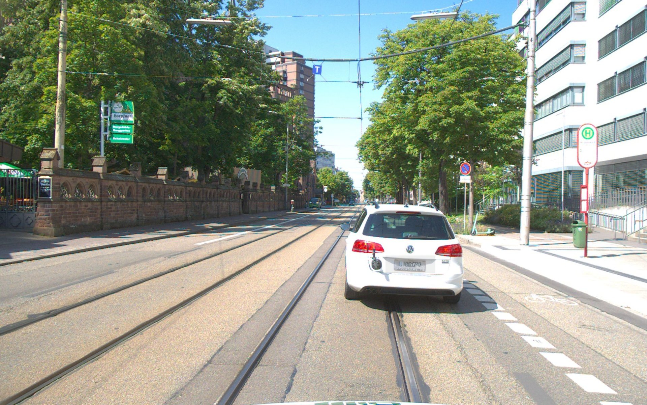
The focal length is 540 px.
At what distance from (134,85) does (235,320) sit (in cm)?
2129

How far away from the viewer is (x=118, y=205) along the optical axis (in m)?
23.6

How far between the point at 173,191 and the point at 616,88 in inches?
1213

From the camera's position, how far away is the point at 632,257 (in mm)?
15112

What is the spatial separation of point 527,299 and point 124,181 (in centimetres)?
1953

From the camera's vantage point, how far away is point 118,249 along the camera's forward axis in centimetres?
1625

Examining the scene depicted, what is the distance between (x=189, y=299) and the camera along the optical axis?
8.32 m

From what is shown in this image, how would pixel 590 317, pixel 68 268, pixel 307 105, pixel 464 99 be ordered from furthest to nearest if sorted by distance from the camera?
1. pixel 307 105
2. pixel 464 99
3. pixel 68 268
4. pixel 590 317

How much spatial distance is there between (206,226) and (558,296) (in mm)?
22457

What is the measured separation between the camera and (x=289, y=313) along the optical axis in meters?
7.54

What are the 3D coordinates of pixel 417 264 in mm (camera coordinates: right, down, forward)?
(1155, 811, 7128)

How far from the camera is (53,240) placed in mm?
17436

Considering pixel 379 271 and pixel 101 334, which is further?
pixel 379 271

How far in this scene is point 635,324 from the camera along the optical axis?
7.44 m

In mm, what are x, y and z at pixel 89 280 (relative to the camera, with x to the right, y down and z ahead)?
(-4328, 1406, 9854)

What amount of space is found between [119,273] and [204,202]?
25.4m

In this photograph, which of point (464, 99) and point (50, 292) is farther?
point (464, 99)

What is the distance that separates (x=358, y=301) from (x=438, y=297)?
4.24 feet

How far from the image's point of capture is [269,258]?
561 inches

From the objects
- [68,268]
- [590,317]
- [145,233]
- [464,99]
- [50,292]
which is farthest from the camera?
[464,99]

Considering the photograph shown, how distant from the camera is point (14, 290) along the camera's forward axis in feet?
29.1

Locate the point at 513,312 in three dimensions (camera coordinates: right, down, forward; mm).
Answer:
(2583, 1499, 7603)

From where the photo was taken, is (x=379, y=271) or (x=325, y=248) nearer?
(x=379, y=271)
